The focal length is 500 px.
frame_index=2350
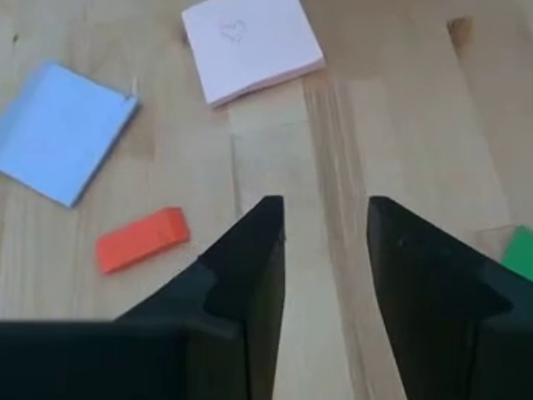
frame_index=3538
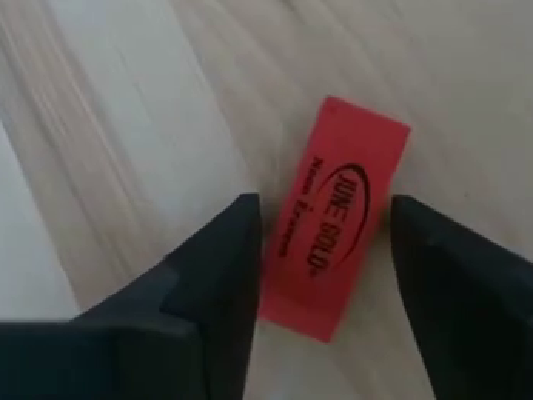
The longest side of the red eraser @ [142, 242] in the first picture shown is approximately 2 inches.
